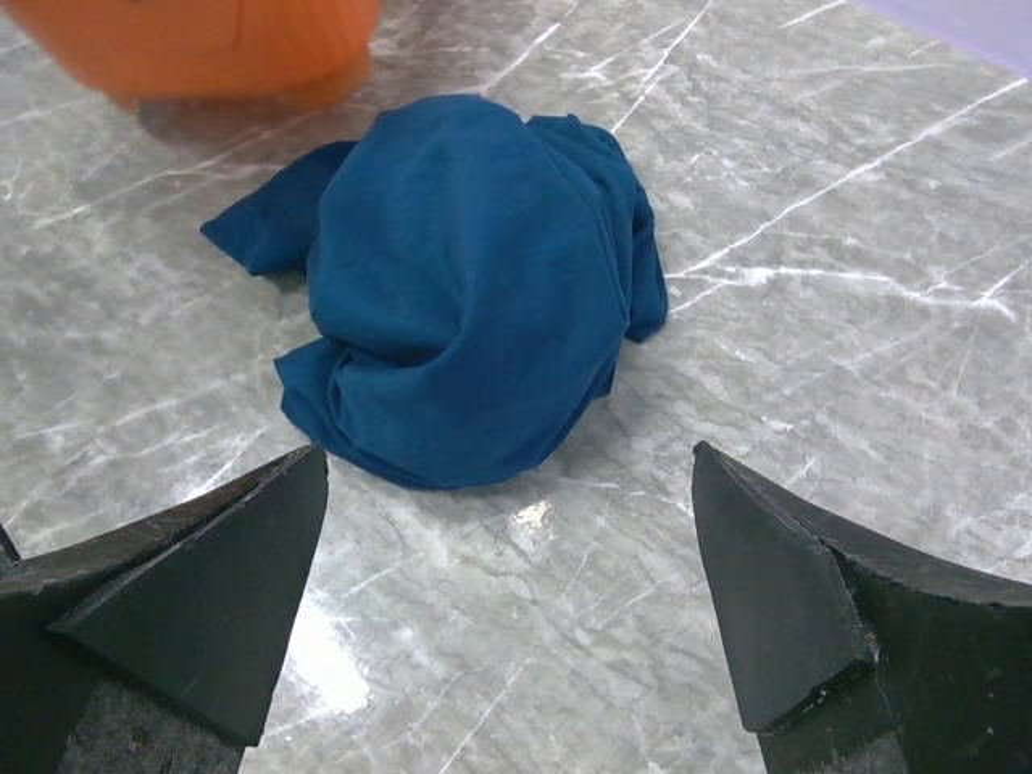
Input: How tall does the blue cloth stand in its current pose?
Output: around 124 mm
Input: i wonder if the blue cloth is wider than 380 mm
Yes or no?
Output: no
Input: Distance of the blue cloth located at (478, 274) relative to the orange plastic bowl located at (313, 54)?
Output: around 285 mm
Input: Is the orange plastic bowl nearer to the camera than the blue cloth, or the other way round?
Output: the blue cloth
